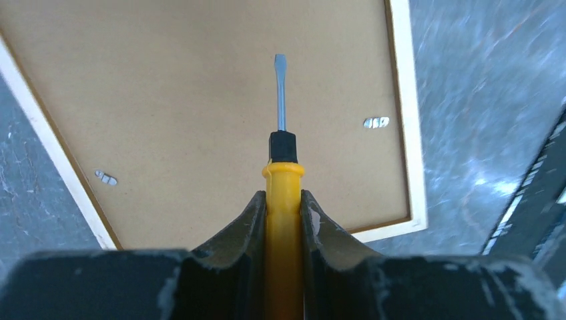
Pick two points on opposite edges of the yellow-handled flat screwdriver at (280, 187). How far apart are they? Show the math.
Physical size ≈ 1.5 cm
Edge pixels: (266, 187), (301, 187)
Size in pixels = 301 − 266 = 35 px
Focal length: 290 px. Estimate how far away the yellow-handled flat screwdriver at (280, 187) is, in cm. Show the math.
Depth = focal length × physical size ÷ size in pixels = 290 × 1.5 ÷ 35 = 12.4 cm
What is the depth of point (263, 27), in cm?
23.9
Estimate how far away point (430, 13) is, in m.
0.25
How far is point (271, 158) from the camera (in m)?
0.13
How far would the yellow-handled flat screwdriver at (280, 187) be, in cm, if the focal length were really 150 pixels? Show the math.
Depth = focal length × physical size ÷ size in pixels = 150 × 1.5 ÷ 35 = 6.4 cm
